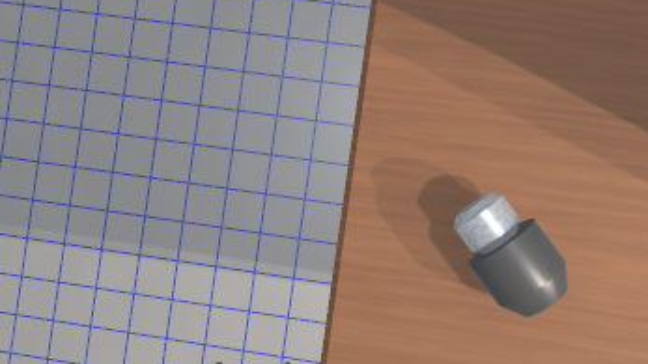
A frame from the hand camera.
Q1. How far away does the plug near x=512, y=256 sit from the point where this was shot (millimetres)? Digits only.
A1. 211

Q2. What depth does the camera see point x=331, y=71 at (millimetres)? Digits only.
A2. 905

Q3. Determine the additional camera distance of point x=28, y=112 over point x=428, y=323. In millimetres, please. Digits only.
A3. 685

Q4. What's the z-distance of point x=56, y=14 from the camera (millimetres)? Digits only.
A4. 923

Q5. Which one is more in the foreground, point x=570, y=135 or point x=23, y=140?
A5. point x=570, y=135

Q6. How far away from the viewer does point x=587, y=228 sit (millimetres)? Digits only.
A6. 234

